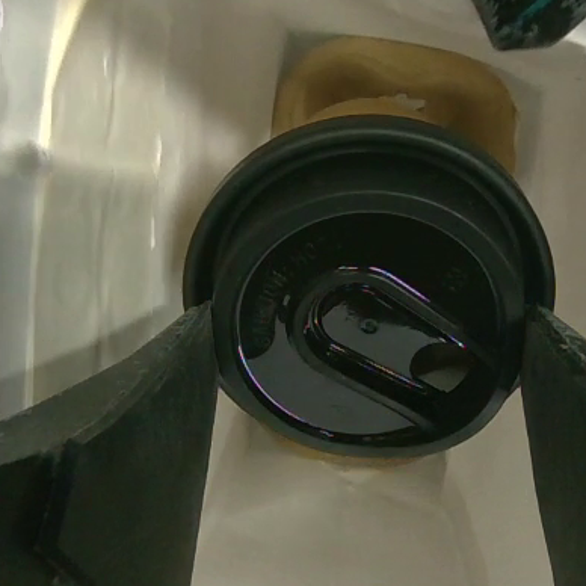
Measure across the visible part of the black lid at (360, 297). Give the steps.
True size ≈ 7.7 cm
Edges: (291, 436), (443, 132)
Apparent size = sqrt((443 - 291)^2 + (436 - 132)^2) = 340 px
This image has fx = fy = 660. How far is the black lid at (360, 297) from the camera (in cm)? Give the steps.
Depth = focal length * true size / apparent size = 660 * 7.7 / 340 = 14.9 cm
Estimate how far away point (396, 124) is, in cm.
13.8
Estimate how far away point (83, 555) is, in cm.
7.4
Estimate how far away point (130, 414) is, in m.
0.089
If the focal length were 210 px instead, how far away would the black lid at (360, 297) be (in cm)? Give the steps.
Depth = focal length * true size / apparent size = 210 * 7.7 / 340 = 4.8 cm
